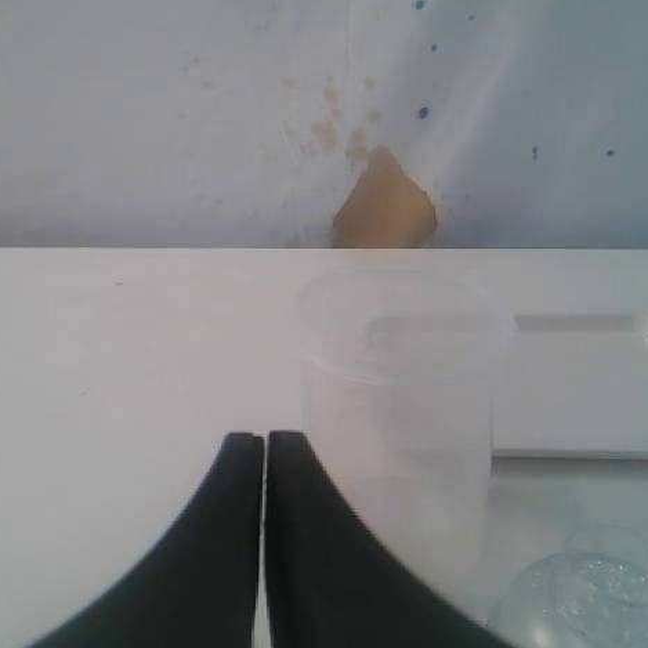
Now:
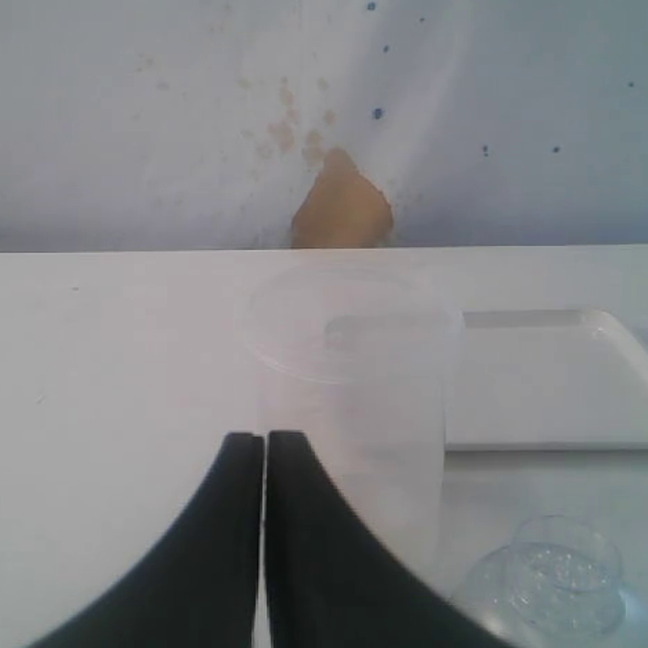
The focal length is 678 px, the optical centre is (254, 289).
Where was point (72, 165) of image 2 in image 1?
[117, 163]
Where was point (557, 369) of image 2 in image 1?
[609, 375]
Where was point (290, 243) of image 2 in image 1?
[332, 242]
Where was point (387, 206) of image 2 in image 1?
[431, 207]
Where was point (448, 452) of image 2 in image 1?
[495, 457]
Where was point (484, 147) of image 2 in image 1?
[533, 146]
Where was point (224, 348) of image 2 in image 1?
[265, 347]
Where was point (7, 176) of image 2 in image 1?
[54, 174]
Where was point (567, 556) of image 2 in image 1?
[618, 567]
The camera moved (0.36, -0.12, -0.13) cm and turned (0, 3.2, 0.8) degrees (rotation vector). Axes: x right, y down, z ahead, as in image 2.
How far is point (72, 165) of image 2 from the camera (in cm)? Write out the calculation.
Match in image 1: (117, 163)
Lens distortion: small
Corrected for the turn = (117, 163) rotated by (0, -3.2, -0.8) degrees = (75, 164)
Parallax in x = 75 - 72 = 3 px, too small to triangulate
Depth by eye ≈ 70.9 cm
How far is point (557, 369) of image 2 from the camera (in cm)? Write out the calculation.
Match in image 1: (609, 375)
Lens distortion: small
Corrected for the turn = (609, 375) rotated by (0, -3.2, -0.8) degrees = (563, 368)
Parallax in x = 563 - 557 = 6 px, too small to triangulate
Depth by eye ≈ 48.1 cm
